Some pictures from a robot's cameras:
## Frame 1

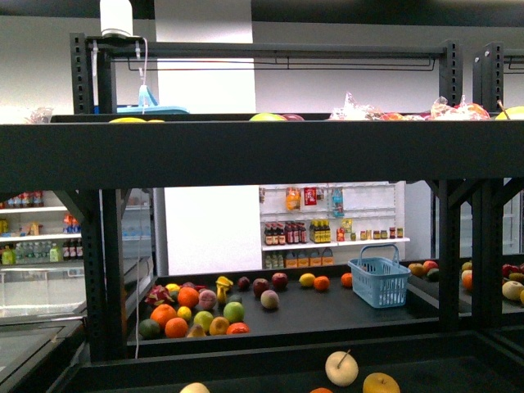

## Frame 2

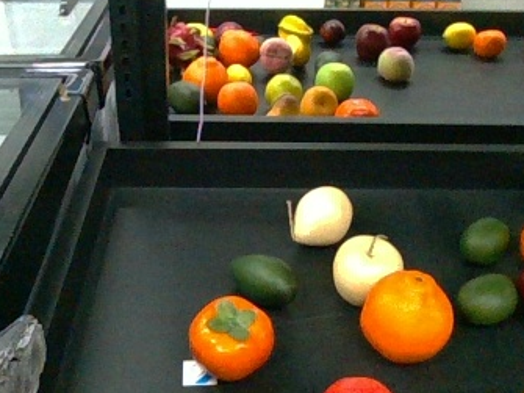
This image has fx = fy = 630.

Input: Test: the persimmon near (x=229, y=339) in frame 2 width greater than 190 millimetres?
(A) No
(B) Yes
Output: (A) No
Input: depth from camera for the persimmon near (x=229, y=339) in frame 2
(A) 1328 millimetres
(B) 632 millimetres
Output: (B) 632 millimetres
